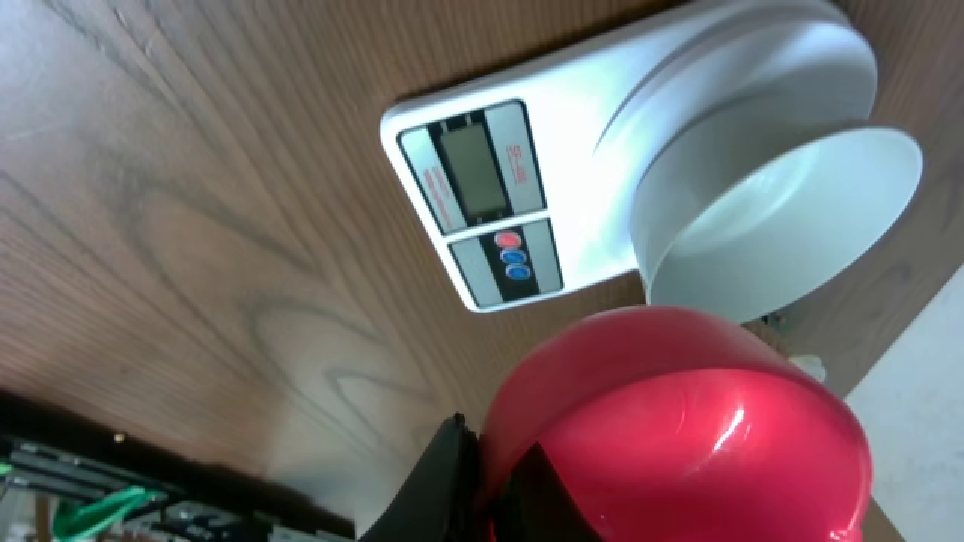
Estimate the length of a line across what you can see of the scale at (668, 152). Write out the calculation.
Physical span ≈ 21.9 cm
Opposite edges: (440, 258), (870, 109)
Span in the image = sqrt((870 - 440)^2 + (258 - 109)^2) = 455 px
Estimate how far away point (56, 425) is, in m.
0.31
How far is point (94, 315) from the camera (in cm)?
25.5
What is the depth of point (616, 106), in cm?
20.7
